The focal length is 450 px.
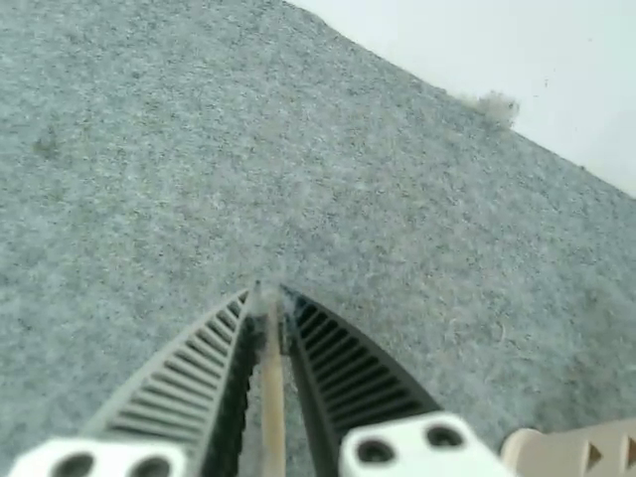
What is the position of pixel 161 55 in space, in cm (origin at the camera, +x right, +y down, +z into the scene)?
(-7.6, -9.2, 23.3)

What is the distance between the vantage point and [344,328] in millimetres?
108

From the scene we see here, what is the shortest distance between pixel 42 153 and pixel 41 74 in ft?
0.14

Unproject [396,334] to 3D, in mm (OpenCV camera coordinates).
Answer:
(41, 48, 215)

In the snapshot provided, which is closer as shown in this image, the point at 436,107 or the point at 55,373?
the point at 55,373

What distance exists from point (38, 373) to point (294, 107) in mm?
180

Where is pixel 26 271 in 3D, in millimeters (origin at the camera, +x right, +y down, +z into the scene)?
(-102, 14, 164)

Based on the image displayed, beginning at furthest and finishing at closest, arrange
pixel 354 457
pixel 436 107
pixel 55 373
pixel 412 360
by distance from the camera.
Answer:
pixel 436 107 → pixel 412 360 → pixel 55 373 → pixel 354 457

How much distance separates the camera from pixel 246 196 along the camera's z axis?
0.22 metres

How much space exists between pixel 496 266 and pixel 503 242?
2.1 cm

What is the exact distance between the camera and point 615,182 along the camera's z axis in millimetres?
345

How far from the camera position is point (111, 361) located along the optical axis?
0.16m

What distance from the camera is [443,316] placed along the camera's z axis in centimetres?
23.2

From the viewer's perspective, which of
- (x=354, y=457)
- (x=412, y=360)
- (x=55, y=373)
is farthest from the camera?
(x=412, y=360)

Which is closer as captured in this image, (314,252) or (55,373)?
(55,373)

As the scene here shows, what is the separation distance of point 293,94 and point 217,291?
13.1 centimetres

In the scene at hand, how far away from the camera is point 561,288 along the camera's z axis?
27.6cm

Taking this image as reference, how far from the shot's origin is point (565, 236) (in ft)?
0.98

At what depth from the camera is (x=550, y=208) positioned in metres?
0.30

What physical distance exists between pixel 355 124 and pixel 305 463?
0.19m

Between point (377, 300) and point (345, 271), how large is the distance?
0.02m

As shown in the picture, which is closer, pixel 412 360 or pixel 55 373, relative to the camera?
pixel 55 373

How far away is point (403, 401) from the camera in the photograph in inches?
3.34
